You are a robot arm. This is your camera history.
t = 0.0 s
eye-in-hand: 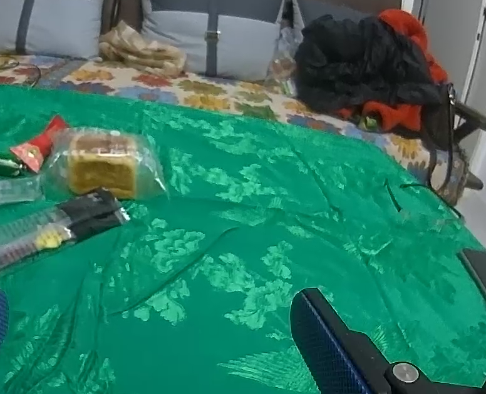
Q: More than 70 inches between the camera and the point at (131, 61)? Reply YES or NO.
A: NO
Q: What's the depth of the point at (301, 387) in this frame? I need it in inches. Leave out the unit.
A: 9.2
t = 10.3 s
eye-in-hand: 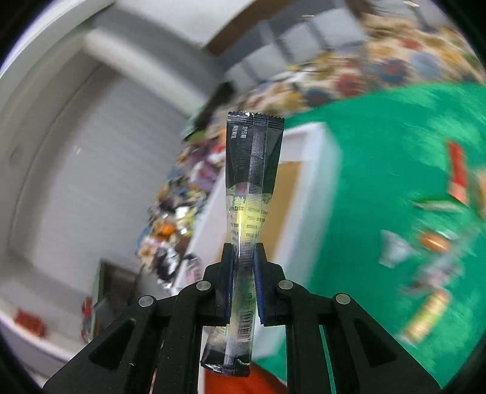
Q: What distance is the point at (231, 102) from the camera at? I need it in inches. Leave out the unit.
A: 57.6
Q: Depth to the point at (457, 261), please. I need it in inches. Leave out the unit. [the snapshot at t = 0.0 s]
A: 17.4
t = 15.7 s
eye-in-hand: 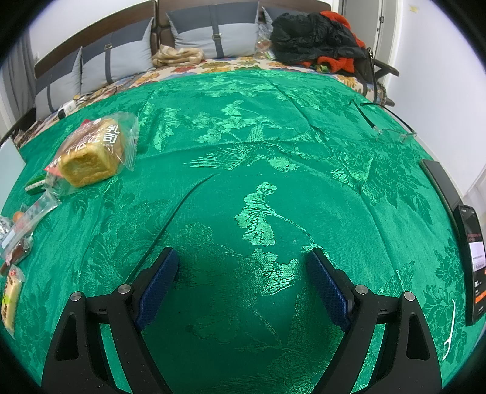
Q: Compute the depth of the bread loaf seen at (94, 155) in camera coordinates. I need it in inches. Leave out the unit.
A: 5.5
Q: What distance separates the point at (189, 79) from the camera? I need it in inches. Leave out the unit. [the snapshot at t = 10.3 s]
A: 57.6
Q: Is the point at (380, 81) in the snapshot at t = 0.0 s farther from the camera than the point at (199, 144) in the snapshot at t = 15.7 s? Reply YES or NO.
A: YES
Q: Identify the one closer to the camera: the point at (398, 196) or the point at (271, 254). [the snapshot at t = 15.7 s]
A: point at (271, 254)
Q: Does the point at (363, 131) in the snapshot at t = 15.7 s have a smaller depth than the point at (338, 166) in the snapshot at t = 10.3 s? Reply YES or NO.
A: YES
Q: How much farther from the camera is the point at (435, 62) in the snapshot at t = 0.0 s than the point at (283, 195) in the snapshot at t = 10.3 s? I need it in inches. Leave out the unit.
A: 39.2
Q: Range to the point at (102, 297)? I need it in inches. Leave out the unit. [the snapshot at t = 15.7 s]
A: 2.4
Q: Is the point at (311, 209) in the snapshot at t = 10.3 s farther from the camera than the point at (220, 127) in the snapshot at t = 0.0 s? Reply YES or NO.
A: NO
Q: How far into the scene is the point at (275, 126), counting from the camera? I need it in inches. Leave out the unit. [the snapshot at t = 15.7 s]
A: 8.6
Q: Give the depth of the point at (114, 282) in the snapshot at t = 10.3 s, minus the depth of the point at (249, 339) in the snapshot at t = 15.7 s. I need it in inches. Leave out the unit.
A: 68.4
